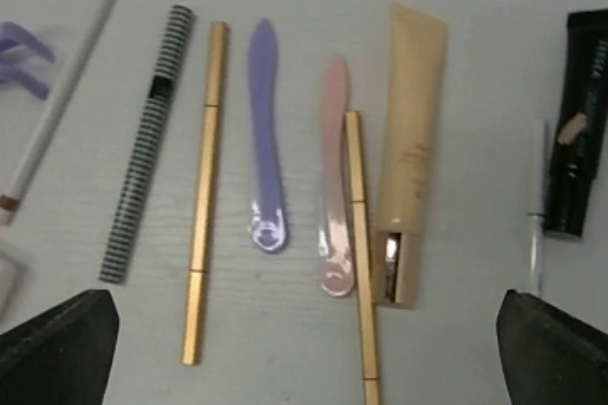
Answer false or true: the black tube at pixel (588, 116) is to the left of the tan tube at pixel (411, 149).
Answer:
false
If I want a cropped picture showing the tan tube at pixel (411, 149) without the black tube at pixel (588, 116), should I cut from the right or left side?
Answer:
right
